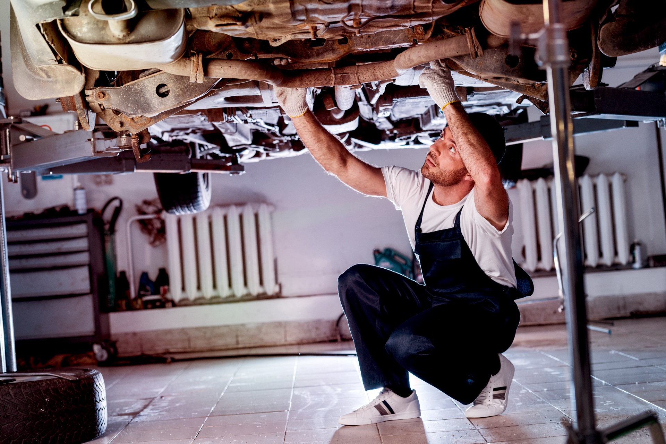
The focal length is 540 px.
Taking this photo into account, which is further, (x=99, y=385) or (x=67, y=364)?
(x=67, y=364)

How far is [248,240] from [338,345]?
1.10 metres

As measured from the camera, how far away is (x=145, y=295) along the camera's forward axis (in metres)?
4.43

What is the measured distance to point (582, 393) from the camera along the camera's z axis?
103cm

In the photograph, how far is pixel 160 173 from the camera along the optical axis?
3.64 metres

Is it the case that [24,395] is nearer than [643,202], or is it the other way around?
[24,395]

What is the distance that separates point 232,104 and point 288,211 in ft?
7.95

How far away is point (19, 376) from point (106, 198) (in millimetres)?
2689

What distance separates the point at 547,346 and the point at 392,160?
1.97 meters

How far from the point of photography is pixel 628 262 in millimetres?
4477

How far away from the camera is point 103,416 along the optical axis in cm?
212

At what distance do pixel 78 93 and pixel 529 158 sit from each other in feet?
12.4

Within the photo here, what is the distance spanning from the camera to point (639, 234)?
455cm

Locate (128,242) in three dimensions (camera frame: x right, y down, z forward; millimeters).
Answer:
(-1676, 165, 4438)

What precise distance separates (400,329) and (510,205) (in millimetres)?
576

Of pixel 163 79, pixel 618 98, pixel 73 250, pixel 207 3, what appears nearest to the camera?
pixel 207 3

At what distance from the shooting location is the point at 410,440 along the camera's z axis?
5.78 feet

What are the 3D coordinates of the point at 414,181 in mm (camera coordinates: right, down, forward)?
(327, -162, 2172)

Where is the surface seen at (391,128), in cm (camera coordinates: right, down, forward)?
(35, -55, 320)

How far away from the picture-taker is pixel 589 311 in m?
4.54

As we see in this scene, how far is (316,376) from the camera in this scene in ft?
10.0

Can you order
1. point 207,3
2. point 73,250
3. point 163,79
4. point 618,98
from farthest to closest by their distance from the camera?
point 73,250 > point 618,98 > point 163,79 > point 207,3

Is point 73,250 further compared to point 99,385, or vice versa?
point 73,250
